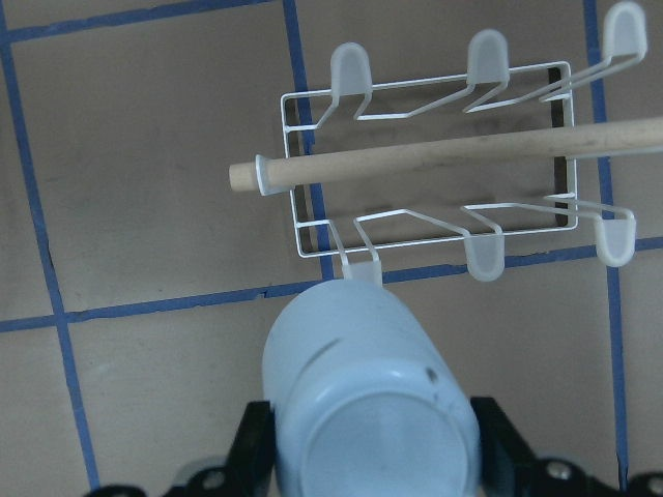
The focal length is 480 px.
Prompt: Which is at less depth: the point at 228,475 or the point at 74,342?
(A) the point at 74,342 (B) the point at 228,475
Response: B

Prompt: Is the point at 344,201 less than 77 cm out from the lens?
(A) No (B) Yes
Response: B

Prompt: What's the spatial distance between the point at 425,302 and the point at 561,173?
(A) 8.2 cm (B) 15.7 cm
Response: B

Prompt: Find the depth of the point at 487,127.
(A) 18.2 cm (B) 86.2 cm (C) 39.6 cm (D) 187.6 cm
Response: C

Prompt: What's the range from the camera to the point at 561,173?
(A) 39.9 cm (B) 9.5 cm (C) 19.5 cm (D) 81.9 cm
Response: A

